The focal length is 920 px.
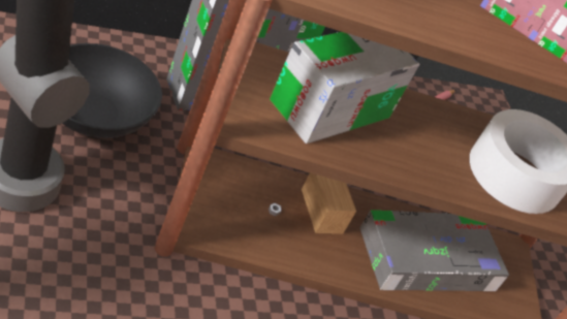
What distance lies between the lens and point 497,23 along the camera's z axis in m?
0.89

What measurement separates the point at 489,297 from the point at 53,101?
579 mm

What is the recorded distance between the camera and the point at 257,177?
3.796 feet

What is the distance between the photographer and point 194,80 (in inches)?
46.45

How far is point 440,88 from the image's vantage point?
1.44 metres

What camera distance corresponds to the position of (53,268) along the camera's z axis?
98.7 cm

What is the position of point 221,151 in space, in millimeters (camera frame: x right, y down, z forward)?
(-78, -10, 1167)

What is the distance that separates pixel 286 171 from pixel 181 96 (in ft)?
0.56

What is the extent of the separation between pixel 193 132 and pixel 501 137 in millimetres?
373

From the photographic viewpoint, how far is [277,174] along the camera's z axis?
3.841 feet

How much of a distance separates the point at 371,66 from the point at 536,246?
18.04 inches

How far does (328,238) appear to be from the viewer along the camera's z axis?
1.12 m

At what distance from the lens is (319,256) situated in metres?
1.10

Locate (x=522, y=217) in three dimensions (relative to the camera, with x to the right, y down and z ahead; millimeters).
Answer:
(253, 61, 987)

